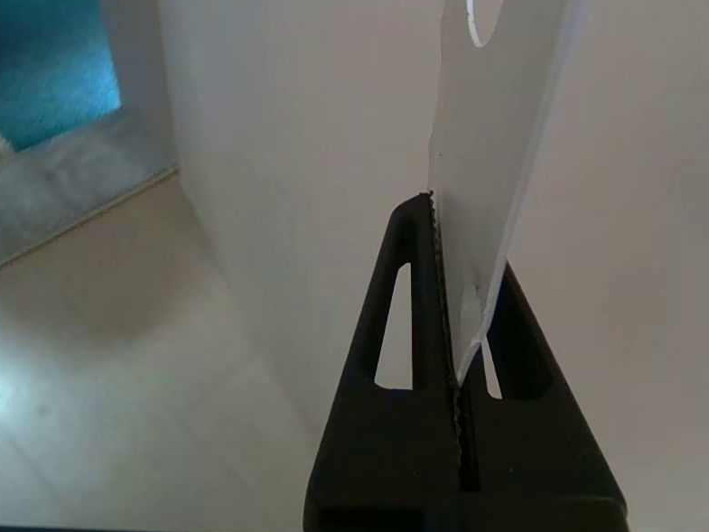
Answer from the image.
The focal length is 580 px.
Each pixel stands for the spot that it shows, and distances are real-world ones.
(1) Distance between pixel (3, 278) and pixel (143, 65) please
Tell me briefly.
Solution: I get 18.7 inches.
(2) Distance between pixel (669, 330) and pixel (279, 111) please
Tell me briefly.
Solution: I get 18.2 inches.
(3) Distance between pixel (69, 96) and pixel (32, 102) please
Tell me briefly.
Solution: I get 3.1 inches.
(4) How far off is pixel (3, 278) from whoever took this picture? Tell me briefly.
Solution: 43.0 inches, roughly.
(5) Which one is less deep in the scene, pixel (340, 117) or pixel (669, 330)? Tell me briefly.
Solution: Pixel (669, 330) is closer to the camera.
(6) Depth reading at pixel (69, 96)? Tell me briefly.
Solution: It's about 54.5 inches away.
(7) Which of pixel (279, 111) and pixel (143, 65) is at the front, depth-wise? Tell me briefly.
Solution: That's pixel (279, 111).
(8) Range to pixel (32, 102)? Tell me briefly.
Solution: 53.4 inches.
